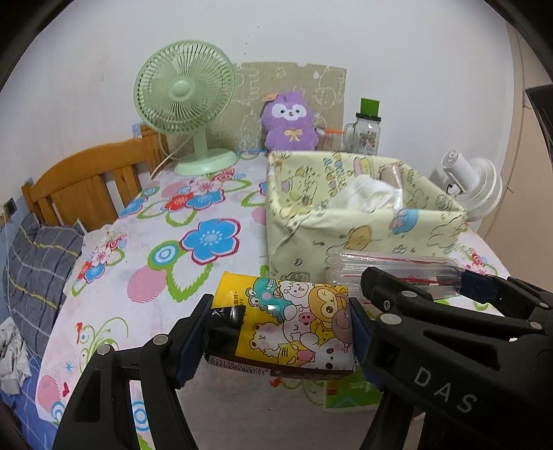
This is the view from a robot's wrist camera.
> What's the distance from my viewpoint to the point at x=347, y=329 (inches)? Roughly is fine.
The point at x=347, y=329 sits about 4 in away.
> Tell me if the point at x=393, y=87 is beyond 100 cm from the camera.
Nope
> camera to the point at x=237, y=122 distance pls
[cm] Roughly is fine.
Roughly 55 cm from the viewpoint.
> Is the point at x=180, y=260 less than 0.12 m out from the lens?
Nope
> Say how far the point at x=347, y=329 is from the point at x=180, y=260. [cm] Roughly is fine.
Looks like 21 cm.
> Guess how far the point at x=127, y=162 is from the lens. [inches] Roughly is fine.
Its depth is about 21 in.
